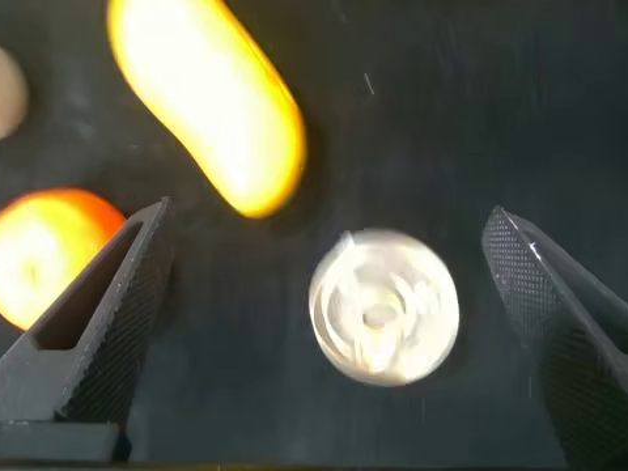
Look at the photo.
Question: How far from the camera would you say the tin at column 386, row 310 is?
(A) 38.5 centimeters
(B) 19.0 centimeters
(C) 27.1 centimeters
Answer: (B)

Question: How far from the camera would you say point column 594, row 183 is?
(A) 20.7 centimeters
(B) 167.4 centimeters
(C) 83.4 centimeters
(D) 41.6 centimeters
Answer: (A)

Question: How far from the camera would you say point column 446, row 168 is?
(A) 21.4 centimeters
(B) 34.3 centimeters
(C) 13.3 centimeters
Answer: (A)

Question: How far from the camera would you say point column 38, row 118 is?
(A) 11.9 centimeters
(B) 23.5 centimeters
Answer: (B)

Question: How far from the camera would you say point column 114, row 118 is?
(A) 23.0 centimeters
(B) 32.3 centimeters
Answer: (A)

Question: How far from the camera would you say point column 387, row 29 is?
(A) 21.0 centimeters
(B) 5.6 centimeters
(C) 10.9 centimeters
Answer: (A)

